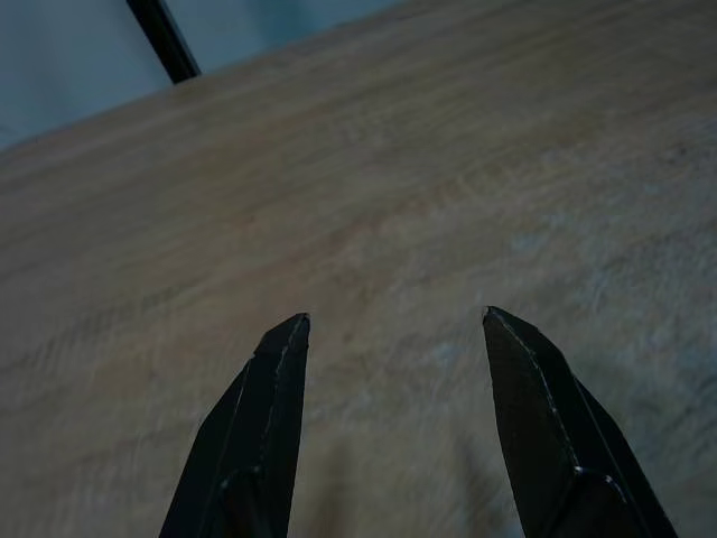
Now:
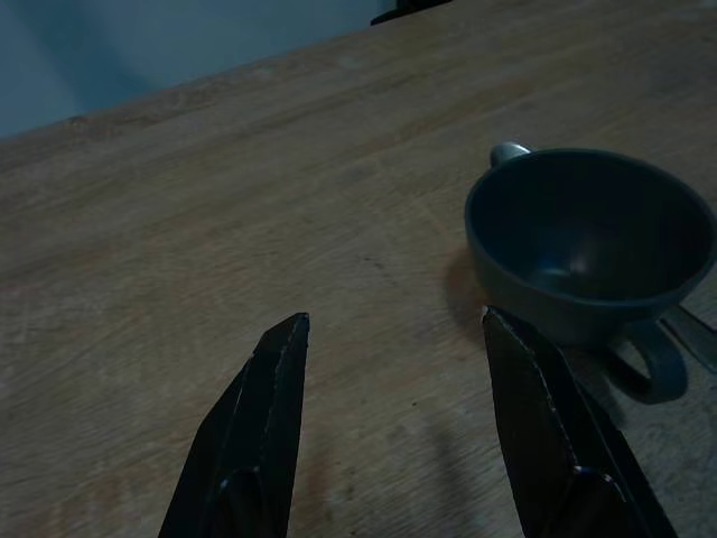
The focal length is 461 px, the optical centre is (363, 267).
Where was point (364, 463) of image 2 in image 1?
[691, 137]
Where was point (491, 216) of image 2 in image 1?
out of view
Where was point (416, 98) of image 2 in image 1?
out of view
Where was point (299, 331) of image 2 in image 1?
on the gripper
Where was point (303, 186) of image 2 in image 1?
[565, 29]
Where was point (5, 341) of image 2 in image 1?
[370, 121]
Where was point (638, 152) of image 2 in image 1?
out of view
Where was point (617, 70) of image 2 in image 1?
out of view
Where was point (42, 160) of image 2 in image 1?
[334, 47]
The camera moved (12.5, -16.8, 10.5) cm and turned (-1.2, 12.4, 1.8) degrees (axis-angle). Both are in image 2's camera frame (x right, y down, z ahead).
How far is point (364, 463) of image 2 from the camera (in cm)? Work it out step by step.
Match in image 1: (691, 137)
Lens distortion: small
With the camera's turn undone = (691, 137) rotated by (1.2, -12.4, -1.8) degrees = (557, 134)
Parallax in y = 134 - 463 = -329 px
Pixels from centre = 134 - 267 = -133 px
Depth = (focal length · move down - pixels from centre · move ahead) / parallax = (461 · (-16.8) - (-133) · 10.5) / (-329) = (-7744.8 - (-1396.5)) / (-329) = -6348.3 / (-329) = 19.3 cm
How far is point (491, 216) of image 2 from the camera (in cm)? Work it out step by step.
Match in image 1: out of view, so can't triangulate
Depth by eye ≈ 21.7 cm
